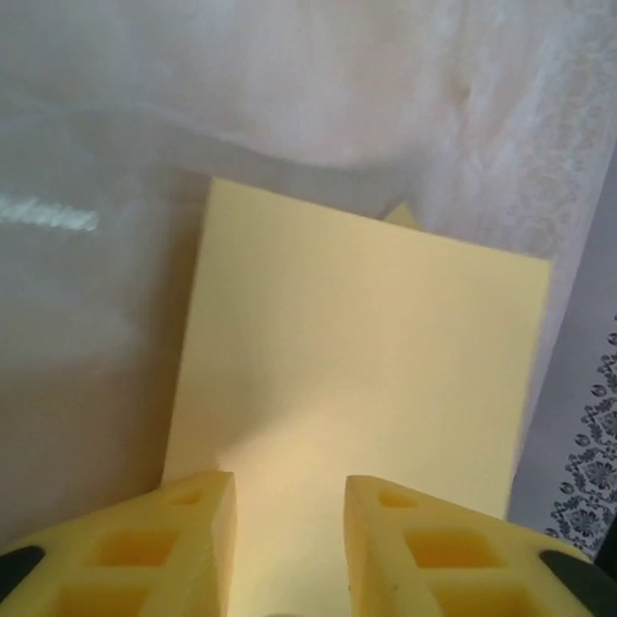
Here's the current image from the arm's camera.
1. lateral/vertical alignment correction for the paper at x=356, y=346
Right by 13 millimeters, up by 19 millimeters
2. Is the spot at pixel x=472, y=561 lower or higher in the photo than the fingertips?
Lower
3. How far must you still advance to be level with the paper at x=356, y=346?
About 23 millimeters
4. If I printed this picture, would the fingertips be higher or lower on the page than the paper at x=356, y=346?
Lower
